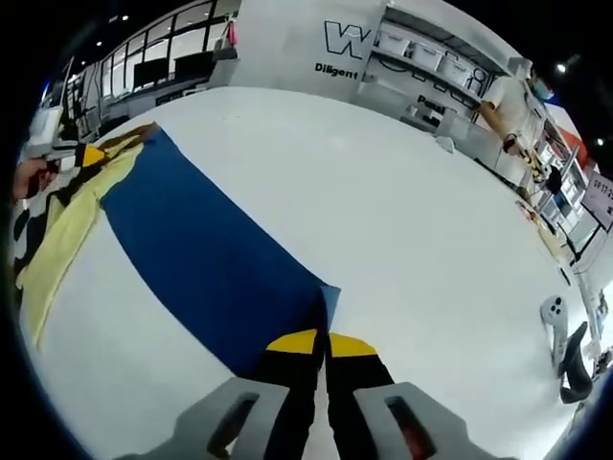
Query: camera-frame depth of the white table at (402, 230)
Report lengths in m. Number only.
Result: 0.211
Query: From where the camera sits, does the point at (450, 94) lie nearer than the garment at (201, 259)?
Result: No
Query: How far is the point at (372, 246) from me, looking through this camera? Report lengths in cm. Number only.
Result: 18.5
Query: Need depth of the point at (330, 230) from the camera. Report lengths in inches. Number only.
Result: 7.4
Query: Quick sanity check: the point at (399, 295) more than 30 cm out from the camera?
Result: No
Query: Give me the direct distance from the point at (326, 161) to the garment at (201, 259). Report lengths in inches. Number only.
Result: 8.6
